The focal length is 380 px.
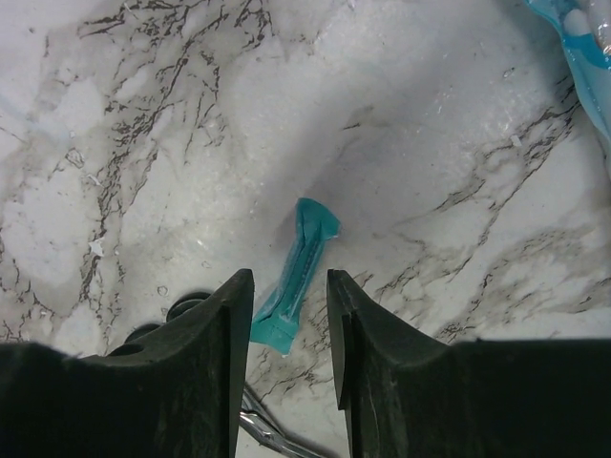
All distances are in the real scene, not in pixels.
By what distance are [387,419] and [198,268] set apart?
0.14m

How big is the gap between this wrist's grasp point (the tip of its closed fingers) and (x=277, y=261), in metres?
0.02

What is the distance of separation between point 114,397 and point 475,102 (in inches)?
5.67

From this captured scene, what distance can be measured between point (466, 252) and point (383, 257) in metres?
0.04

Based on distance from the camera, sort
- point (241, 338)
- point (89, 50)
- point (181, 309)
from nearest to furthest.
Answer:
point (241, 338) → point (89, 50) → point (181, 309)

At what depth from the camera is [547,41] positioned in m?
0.13

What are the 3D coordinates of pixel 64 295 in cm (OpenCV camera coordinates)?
(-12.6, 3.3, 19.3)

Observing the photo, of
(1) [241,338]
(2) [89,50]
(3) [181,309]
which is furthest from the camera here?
(3) [181,309]

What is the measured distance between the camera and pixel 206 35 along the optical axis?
0.14m

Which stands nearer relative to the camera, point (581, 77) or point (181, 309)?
point (581, 77)

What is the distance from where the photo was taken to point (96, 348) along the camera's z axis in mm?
203

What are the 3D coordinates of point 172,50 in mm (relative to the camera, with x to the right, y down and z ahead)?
(-52, -70, 145)

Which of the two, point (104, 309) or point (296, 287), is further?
point (104, 309)

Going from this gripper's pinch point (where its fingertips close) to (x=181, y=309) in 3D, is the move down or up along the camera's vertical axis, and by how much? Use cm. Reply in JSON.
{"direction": "down", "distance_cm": 2.0}

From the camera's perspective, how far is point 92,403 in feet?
0.13

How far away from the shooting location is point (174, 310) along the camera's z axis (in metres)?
0.18

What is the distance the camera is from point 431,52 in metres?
0.14

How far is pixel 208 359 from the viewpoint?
0.08 m

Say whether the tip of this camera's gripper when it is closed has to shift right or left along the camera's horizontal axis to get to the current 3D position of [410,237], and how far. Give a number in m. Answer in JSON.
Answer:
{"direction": "right", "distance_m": 0.050}

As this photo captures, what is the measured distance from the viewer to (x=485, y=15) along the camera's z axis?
0.422 ft

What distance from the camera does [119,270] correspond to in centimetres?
18.3

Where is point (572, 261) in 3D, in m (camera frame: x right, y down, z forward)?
(0.111, 0.013, 0.155)

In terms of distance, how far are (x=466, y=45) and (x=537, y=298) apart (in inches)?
4.31

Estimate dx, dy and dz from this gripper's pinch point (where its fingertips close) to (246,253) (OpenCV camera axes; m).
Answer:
(-0.021, -0.008, 0.023)

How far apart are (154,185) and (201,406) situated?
11.8cm

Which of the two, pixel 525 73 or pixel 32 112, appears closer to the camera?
pixel 525 73
